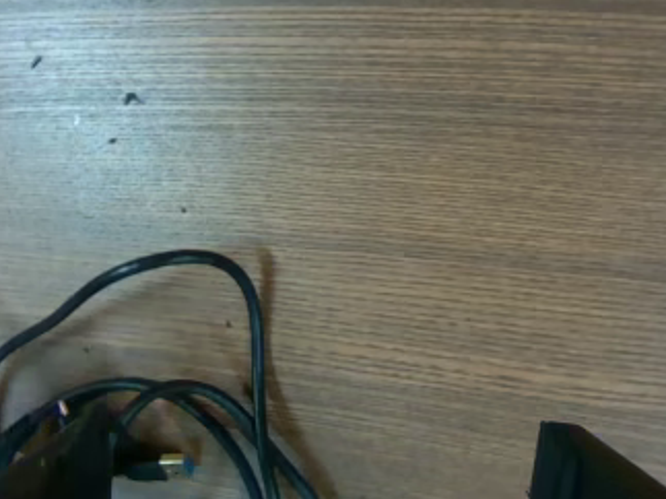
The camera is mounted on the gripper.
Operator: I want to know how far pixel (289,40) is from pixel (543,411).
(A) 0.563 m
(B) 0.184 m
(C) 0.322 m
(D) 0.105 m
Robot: B
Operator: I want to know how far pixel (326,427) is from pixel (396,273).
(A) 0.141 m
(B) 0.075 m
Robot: B
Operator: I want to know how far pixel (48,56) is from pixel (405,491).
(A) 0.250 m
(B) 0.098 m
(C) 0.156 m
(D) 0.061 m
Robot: A
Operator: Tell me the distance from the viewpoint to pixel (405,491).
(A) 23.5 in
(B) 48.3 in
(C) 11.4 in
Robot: C
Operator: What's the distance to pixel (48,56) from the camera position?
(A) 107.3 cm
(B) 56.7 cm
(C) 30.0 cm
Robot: C
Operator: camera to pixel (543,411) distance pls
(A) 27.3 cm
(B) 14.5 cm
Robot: A
